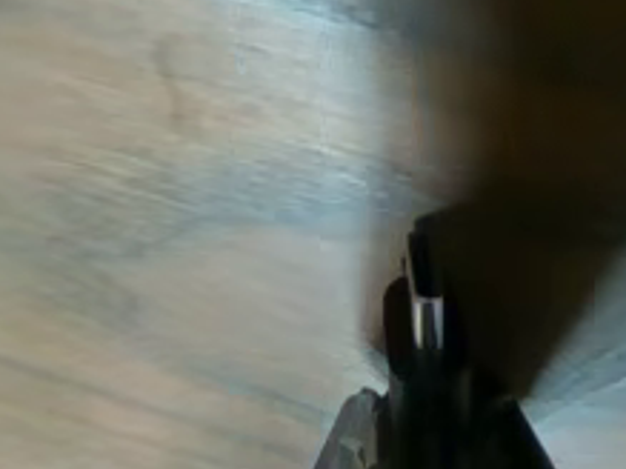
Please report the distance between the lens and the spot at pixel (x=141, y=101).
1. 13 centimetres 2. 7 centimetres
2

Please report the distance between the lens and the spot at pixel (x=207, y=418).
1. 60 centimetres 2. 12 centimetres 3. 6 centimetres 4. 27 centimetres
2

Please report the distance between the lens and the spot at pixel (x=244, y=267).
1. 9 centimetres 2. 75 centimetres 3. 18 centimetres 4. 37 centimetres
1

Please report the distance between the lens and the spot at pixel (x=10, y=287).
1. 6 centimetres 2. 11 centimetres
2

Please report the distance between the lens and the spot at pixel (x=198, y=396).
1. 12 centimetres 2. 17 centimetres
1

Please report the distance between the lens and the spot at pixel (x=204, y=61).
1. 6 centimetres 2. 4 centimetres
1

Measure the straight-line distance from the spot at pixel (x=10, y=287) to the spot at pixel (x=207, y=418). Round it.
3 centimetres

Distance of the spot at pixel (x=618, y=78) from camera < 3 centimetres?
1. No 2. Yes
1

